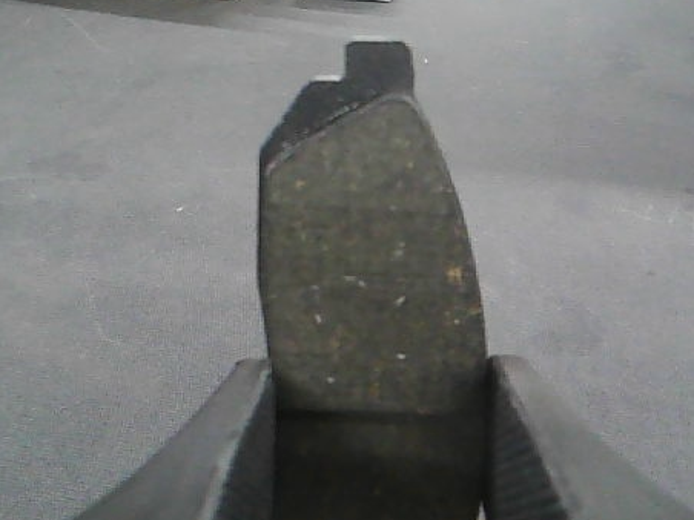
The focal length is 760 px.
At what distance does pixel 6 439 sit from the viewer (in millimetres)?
425

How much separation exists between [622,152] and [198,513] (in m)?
0.715

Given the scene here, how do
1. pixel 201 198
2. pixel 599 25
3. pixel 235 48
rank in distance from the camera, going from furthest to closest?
1. pixel 599 25
2. pixel 235 48
3. pixel 201 198

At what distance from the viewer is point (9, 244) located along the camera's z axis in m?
0.570

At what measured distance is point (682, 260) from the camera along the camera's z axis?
579 millimetres

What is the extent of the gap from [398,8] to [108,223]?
61.4 cm

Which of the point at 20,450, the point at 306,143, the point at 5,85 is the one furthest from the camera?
the point at 5,85

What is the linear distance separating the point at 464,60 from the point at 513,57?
6.6cm

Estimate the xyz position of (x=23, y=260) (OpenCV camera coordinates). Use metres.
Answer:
(-0.230, -0.001, 0.555)

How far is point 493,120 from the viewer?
0.772 metres

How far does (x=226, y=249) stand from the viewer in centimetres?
57.2

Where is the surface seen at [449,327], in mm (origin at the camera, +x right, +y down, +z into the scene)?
(18, 12, 130)

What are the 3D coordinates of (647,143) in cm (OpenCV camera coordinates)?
(29.9, -11.6, 74.1)

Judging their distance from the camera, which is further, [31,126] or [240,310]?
[31,126]

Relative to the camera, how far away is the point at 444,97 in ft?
2.681

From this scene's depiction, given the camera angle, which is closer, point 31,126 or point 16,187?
point 16,187

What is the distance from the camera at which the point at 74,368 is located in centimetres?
46.8

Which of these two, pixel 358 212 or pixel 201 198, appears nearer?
pixel 358 212

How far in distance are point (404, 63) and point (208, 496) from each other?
7.9 centimetres

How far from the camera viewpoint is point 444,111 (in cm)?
78.8

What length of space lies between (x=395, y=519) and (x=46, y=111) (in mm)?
709

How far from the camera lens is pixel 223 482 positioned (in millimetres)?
89

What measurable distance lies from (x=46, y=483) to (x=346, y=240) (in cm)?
33.5
